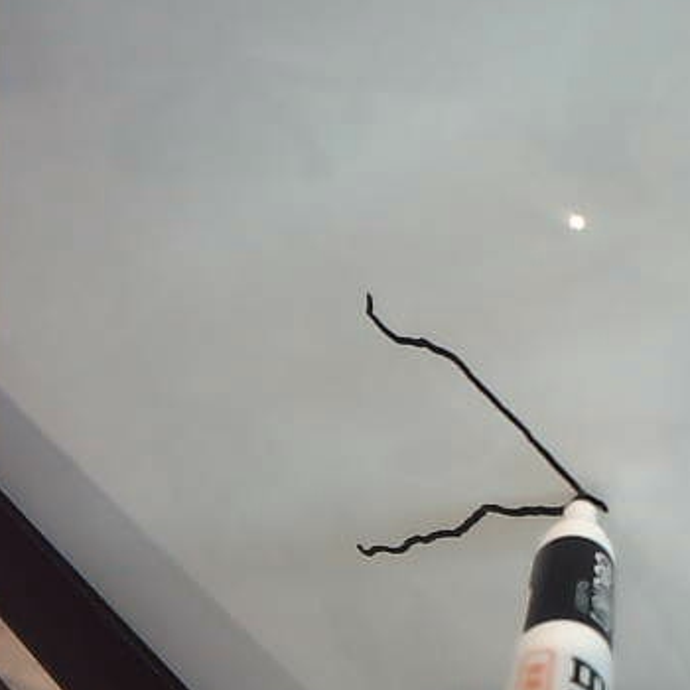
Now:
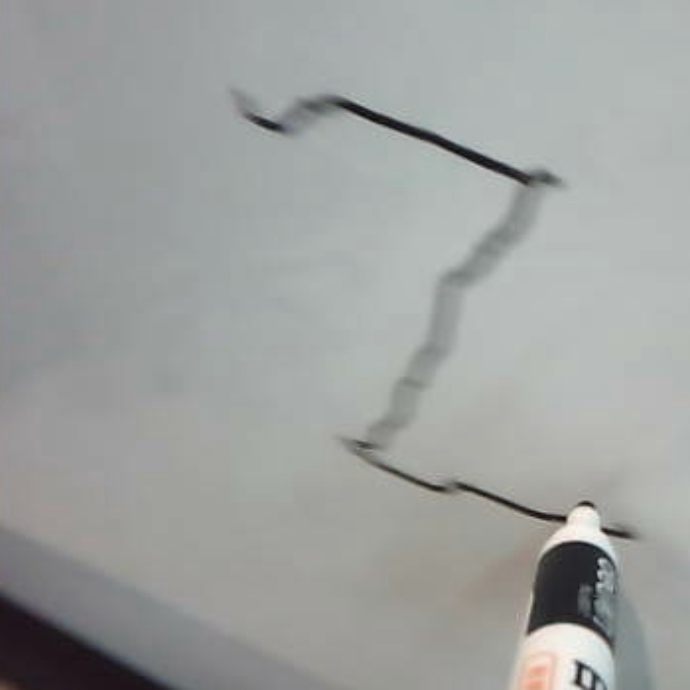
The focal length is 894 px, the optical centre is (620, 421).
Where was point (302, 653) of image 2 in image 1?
[231, 629]
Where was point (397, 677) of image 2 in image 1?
out of view
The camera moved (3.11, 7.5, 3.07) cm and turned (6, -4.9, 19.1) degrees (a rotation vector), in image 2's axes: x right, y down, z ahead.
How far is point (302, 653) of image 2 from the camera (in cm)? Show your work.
Same point in image 1: (231, 629)
Lens distortion: small
With the camera's turn undone = (231, 629) rotated by (-6, 4.9, -19.1) degrees = (409, 827)
Disparity in y = 827 − 653 = 174 px
Pixels from centre = 827 − 421 = 406 px
Depth = (focal length × move down − pixels from centre × move ahead) ÷ disparity = (894 × 7.5 − 406 × 3.07) ÷ 174 = (6705 − 1246.42) ÷ 174 = 5458.58 ÷ 174 = 31.4 cm
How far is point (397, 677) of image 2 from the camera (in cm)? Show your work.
Same point in image 1: out of view, so can't triangulate
Estimated depth ≈ 28.7 cm
